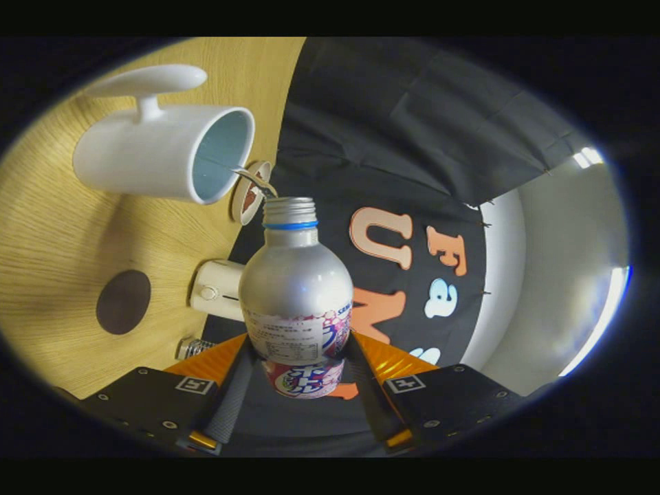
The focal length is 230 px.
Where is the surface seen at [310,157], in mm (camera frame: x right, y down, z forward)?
(-68, -422, 853)

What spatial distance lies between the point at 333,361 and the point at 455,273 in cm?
111.2

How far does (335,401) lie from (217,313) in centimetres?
73.3

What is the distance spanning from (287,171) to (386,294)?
71.1 cm

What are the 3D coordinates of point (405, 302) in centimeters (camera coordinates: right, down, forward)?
(33.9, 27.0, 92.1)

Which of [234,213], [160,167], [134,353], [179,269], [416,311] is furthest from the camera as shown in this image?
[416,311]

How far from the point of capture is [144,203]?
179 millimetres

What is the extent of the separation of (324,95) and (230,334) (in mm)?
1018

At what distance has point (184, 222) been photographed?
0.299 m

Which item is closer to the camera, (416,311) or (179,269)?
(179,269)

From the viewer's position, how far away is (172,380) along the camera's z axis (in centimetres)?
5.6

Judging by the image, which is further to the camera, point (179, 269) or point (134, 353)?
point (179, 269)

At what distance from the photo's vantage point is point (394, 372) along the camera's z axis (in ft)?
0.275

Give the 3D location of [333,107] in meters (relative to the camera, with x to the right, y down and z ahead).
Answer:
(0.034, -0.551, 0.633)

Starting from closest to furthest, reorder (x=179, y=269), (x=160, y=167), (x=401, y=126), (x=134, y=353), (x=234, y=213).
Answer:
(x=160, y=167)
(x=134, y=353)
(x=179, y=269)
(x=234, y=213)
(x=401, y=126)

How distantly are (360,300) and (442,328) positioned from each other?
1.622 feet

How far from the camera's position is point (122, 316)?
180 mm

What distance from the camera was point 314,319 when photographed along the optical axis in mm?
102

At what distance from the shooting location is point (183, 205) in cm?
27.5

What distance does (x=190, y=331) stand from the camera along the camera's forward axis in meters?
0.491

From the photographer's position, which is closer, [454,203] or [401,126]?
[401,126]

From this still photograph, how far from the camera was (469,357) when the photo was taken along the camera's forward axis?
42.08 inches

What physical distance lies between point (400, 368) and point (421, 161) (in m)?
0.980
